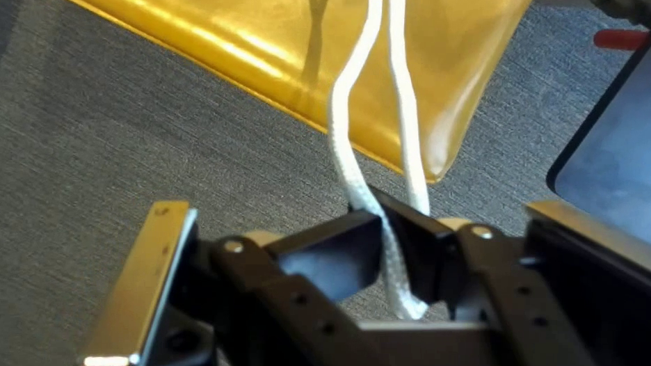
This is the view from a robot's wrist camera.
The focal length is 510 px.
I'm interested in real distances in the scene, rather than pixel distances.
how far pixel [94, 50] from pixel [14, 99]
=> 0.25 m
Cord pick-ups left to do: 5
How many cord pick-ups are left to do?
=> There are 5 cord pick-ups left to do.
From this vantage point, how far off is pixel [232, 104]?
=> 1.27 m
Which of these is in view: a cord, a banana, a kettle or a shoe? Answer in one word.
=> Cord
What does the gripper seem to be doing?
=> Handling a white cord
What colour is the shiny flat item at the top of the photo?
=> Golden yellow
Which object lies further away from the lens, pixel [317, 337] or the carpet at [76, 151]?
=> the carpet at [76, 151]
